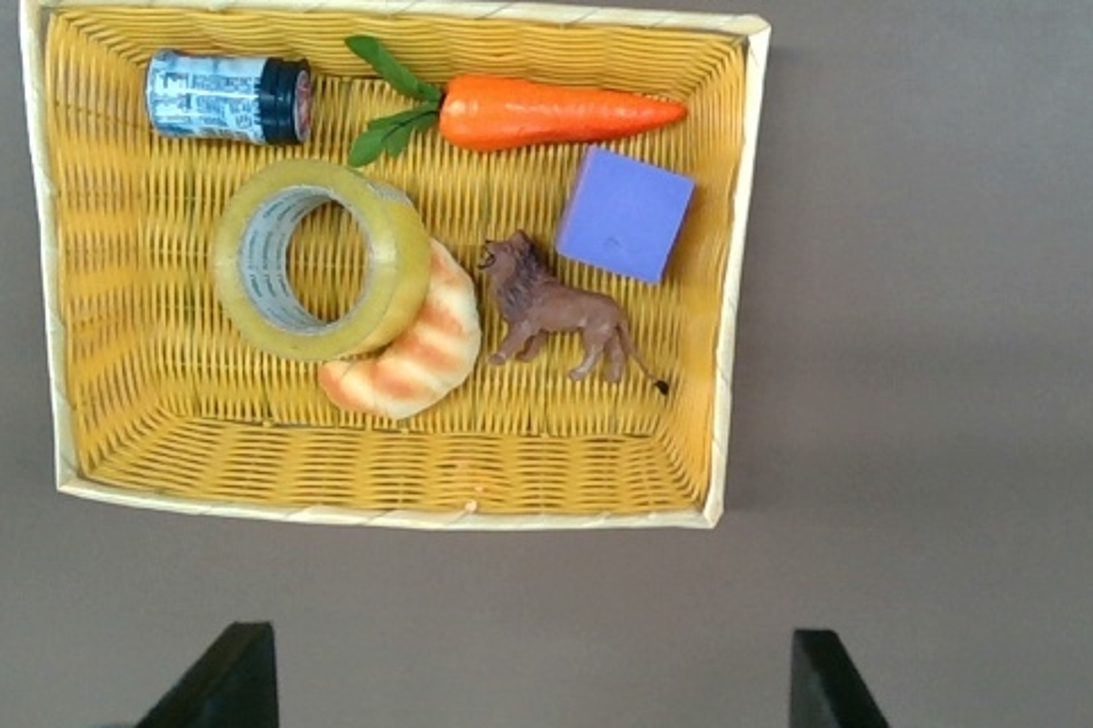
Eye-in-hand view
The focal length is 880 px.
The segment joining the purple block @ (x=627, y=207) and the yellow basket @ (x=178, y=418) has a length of 32 centimetres.
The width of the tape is 12 centimetres.
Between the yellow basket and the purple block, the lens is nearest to the purple block.
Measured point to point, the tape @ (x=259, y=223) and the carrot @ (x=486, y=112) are 14 centimetres apart.
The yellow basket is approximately 38 centimetres in width.
